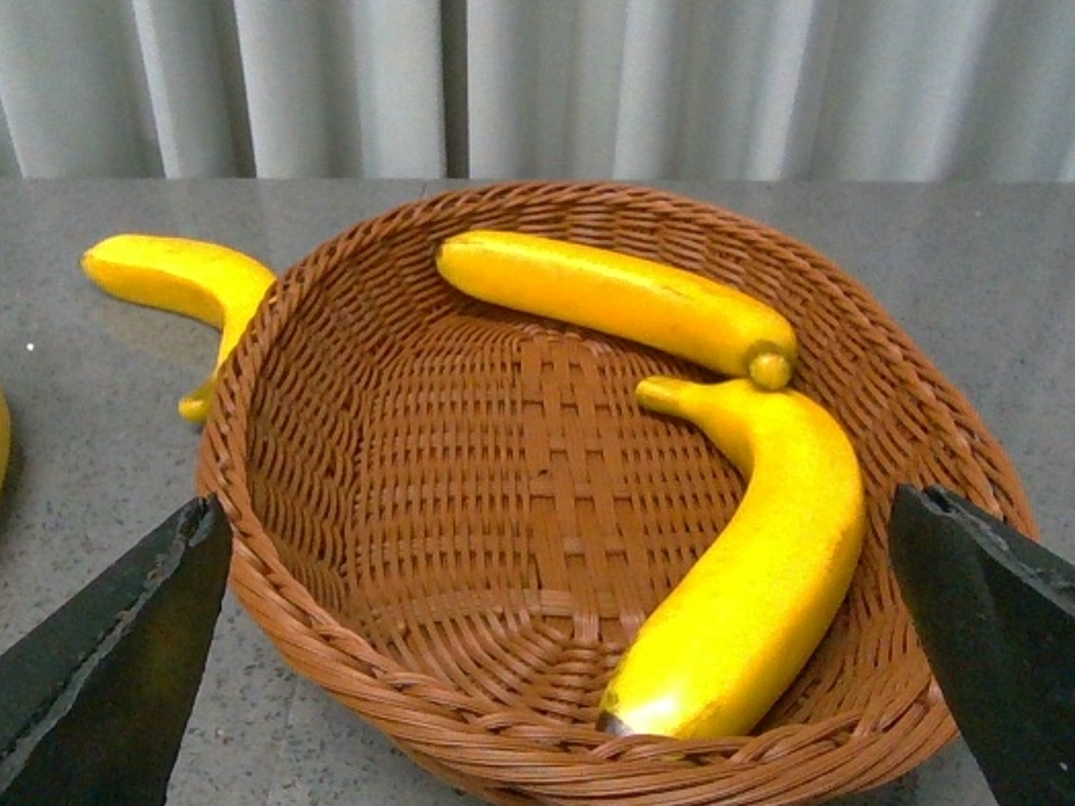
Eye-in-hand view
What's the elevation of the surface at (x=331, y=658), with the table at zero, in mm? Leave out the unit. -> 69
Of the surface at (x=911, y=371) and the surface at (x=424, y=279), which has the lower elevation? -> surface at (x=424, y=279)
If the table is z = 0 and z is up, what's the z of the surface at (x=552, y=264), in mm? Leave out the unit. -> 54
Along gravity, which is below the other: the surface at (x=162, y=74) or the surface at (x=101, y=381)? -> surface at (x=101, y=381)
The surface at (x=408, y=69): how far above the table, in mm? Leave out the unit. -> 83
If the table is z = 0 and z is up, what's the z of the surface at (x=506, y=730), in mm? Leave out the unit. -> 66
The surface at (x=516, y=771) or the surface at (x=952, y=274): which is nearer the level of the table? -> surface at (x=952, y=274)
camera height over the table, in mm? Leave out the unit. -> 230
